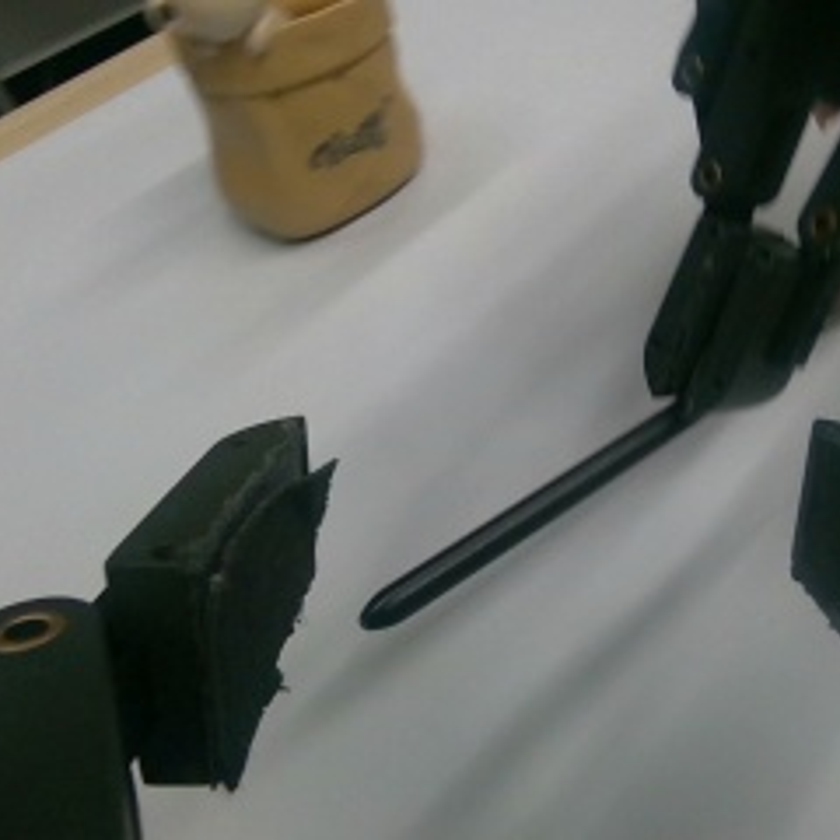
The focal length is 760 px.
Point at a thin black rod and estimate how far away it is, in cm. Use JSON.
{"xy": [414, 589], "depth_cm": 15.4}
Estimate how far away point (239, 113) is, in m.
0.26
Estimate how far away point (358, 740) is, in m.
0.18
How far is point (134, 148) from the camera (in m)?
0.36
